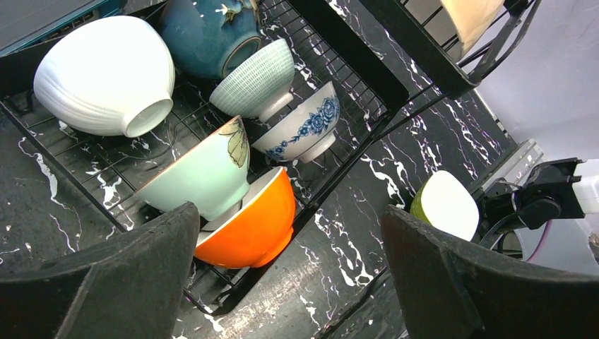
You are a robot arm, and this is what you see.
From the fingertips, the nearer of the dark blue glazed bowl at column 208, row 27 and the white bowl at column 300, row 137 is the white bowl.
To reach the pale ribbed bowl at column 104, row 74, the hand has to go left.
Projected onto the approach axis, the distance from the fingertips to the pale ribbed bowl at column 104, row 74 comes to 13.0 cm.
